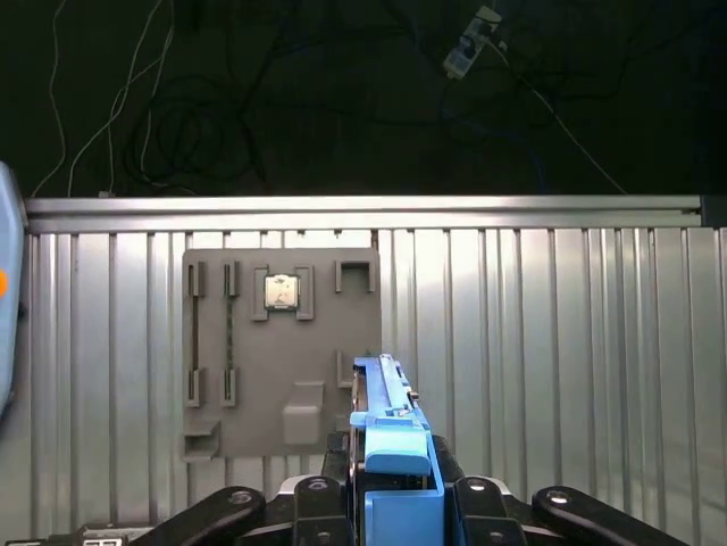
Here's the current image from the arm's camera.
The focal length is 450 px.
**Question:** If the white power strip and the square silver processor chip at pixel [281, 287] were packed into a tray keeping their left-to-right order from the photo, which end would the white power strip go in, left or right?
**Answer:** right

**Question:** If the two objects switched spots, which would shift right in the camera's view, the white power strip or the square silver processor chip at pixel [281, 287]?
**Answer:** the square silver processor chip

**Question:** If the white power strip and the square silver processor chip at pixel [281, 287] were slid sideways until both sat on one line of sight from the camera, which would block the view of the other, the square silver processor chip at pixel [281, 287] or the white power strip?
**Answer:** the square silver processor chip

